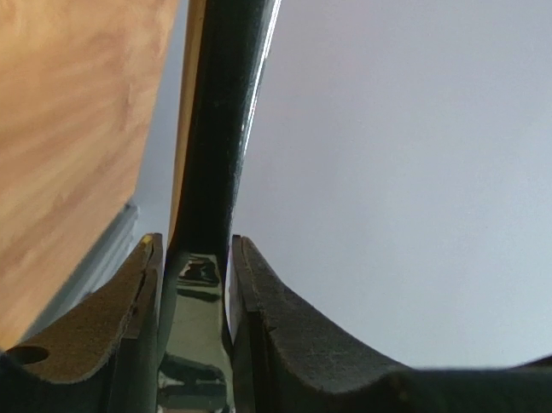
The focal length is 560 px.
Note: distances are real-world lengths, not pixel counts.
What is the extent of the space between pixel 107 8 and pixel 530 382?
29.4cm

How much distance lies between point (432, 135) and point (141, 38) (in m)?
0.367

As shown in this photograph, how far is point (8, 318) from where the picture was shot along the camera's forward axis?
255 millimetres

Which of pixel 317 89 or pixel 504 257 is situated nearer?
pixel 317 89

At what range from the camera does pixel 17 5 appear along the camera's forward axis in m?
0.172

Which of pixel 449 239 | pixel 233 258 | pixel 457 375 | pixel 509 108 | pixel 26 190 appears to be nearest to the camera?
pixel 457 375

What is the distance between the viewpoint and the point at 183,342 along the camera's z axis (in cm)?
12.4

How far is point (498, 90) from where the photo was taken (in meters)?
0.628

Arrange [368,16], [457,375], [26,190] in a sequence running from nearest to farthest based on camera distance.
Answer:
[457,375], [26,190], [368,16]

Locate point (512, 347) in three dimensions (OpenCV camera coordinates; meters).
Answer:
(0.294, 0.177, 0.753)

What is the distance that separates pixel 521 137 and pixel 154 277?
0.620 m

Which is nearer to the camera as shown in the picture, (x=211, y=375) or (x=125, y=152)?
(x=211, y=375)

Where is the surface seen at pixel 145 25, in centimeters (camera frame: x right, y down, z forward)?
(-9.9, -13.7, 40.3)

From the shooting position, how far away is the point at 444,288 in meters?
0.715

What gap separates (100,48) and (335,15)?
1.153 feet

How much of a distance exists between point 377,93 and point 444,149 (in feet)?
0.334

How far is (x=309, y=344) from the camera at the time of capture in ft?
0.259

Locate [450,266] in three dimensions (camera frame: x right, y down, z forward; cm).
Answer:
(20.6, 7.2, 70.5)

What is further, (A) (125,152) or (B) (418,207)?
(B) (418,207)

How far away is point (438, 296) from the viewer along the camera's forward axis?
720mm

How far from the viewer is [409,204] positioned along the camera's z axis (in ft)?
2.202

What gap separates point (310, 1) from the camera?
1.899 ft

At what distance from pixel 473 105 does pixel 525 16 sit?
0.333 feet
